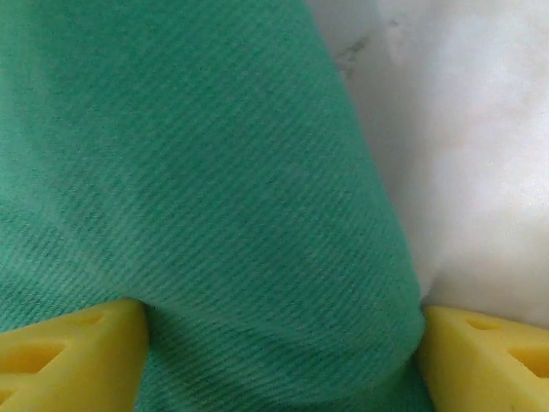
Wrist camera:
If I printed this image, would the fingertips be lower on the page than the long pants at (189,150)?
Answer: Yes.
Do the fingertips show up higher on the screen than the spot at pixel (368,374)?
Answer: Yes.
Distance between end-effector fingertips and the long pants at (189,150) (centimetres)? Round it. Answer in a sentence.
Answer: The gap between the jaw tips and the long pants at (189,150) is about 5 centimetres.
